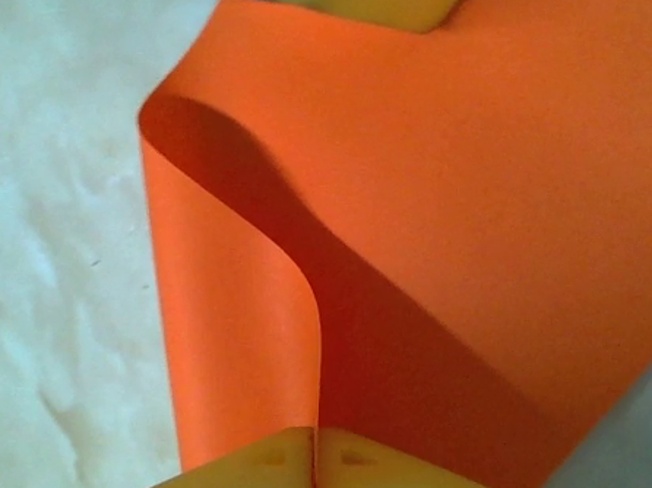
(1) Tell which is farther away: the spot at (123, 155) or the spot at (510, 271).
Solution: The spot at (123, 155).
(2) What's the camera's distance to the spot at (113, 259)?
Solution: 12.8 centimeters.
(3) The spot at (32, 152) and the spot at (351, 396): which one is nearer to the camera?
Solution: The spot at (351, 396).
